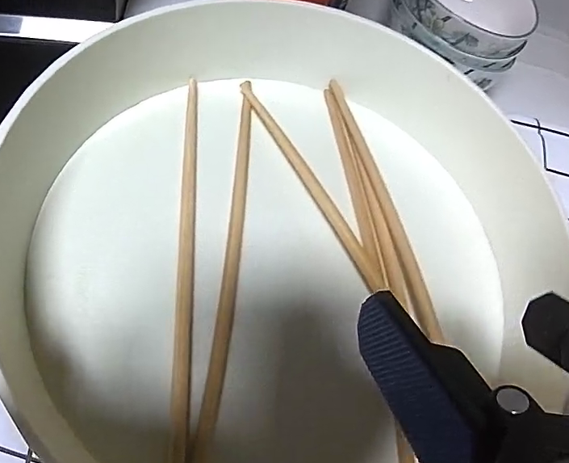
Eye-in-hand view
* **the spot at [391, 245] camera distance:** 26.3 cm.
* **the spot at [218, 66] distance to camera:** 28.2 cm.
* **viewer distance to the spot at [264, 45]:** 28.2 cm.
